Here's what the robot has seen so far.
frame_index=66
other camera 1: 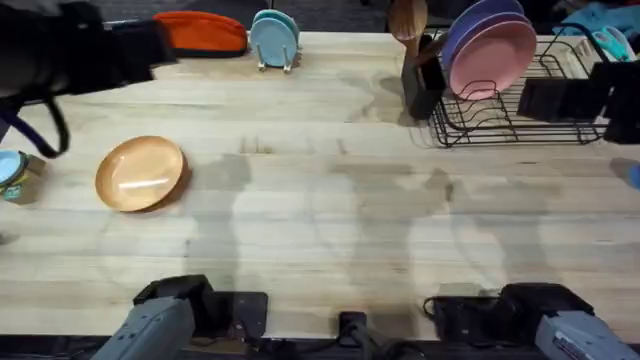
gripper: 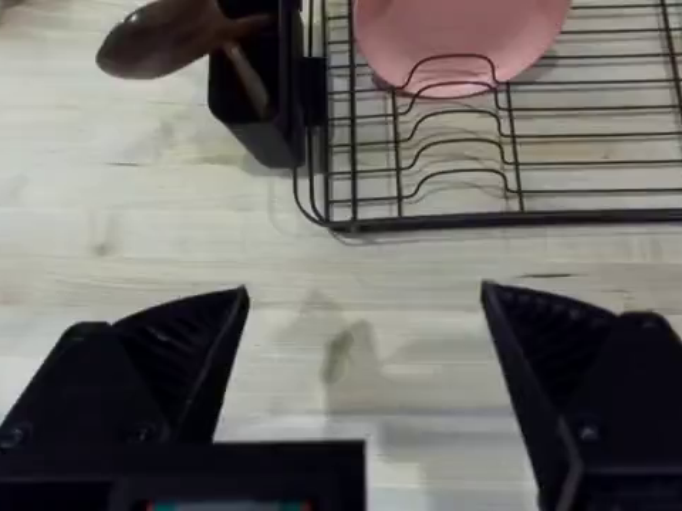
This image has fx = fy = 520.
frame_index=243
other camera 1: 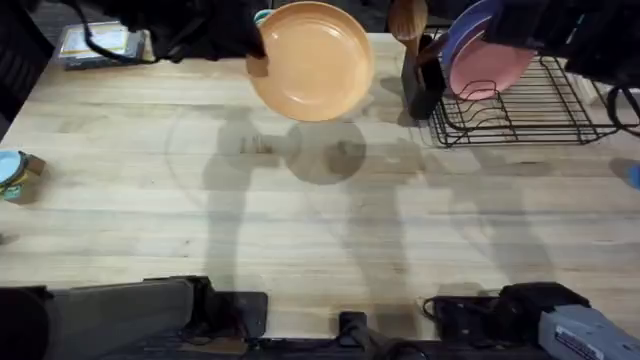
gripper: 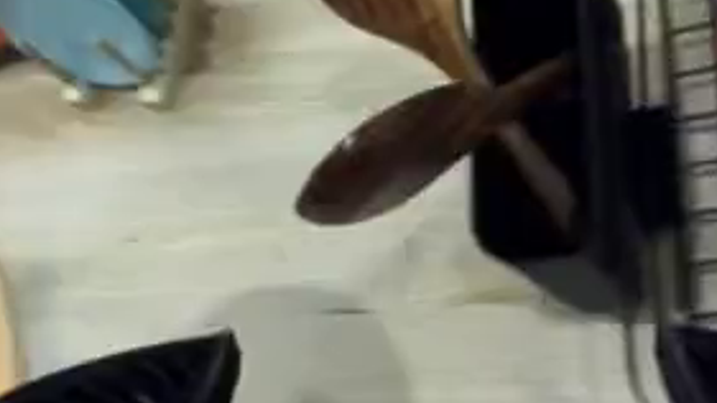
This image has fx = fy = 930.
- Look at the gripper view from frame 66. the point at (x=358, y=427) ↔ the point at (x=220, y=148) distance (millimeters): 288
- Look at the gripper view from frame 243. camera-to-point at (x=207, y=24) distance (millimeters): 684
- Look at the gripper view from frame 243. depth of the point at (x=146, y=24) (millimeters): 623
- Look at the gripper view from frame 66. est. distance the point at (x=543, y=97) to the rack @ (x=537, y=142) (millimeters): 49
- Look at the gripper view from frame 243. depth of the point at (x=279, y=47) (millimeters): 647
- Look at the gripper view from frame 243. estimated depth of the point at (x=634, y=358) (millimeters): 464
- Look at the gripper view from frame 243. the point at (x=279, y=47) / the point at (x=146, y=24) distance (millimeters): 87
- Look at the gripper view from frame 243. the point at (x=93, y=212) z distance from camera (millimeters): 662
